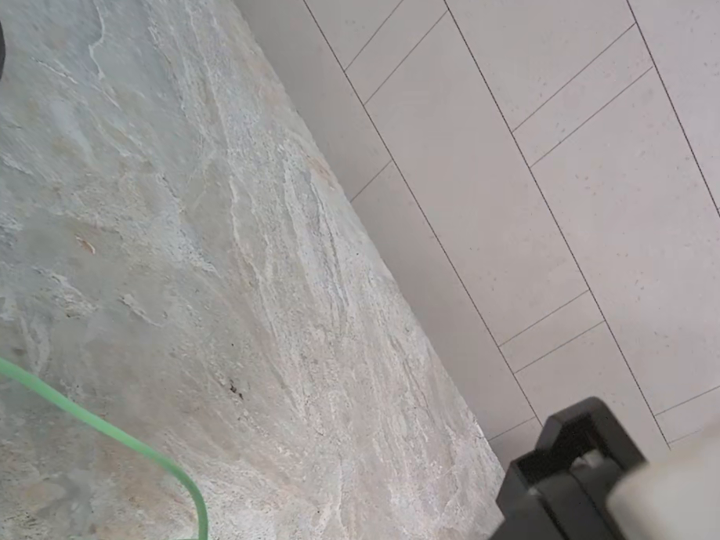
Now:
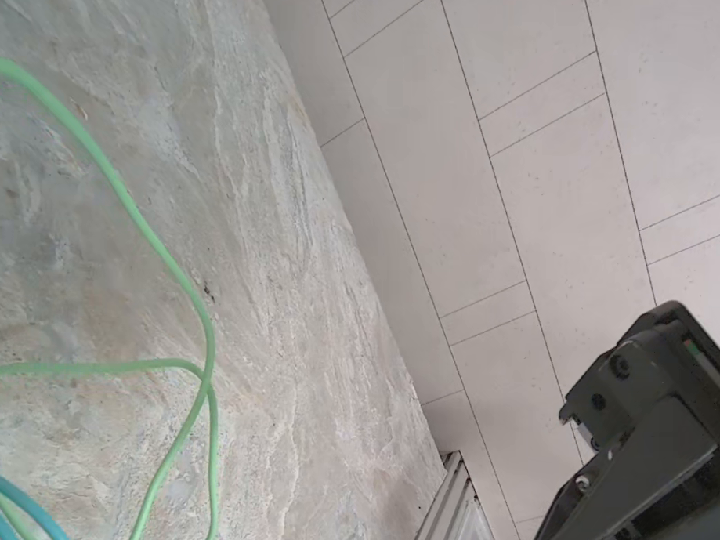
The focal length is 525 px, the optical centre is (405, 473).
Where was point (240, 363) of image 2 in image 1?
[275, 455]
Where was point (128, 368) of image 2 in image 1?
[150, 498]
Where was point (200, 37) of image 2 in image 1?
[211, 131]
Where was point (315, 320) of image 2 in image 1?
[357, 386]
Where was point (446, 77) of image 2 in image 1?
[470, 96]
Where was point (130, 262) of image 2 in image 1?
[147, 385]
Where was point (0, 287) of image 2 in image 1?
[10, 451]
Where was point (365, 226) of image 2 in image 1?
[408, 268]
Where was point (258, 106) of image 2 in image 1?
[278, 180]
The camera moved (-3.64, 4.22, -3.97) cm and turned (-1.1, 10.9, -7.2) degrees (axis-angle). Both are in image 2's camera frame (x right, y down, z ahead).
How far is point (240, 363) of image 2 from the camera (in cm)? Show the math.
In image 1: (275, 455)
Lens distortion: small
Without the rotation = (275, 455) rotated by (1.1, -10.9, 7.2) degrees = (167, 419)
Disparity in x = 167 - 240 = -73 px
Pixels from centre = 167 - 405 = -238 px
Depth = (focal length * move right - pixels from centre * move ahead) / disparity = (525 * (-3.64) - (-238) * (-3.97)) / (-73) = (-1911 - 944.86) / (-73) = -2855.86 / (-73) = 39.1 cm
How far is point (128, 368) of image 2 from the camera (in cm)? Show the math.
In image 1: (150, 498)
Lens distortion: small
Without the rotation = (150, 498) rotated by (1.1, -10.9, 7.2) degrees = (12, 447)
Disparity in x = 12 - 128 = -116 px
Pixels from centre = 12 - 405 = -393 px
Depth = (focal length * move right - pixels from centre * move ahead) / disparity = (525 * (-3.64) - (-393) * (-3.97)) / (-116) = (-1911 - 1560.21) / (-116) = -3471.21 / (-116) = 29.9 cm
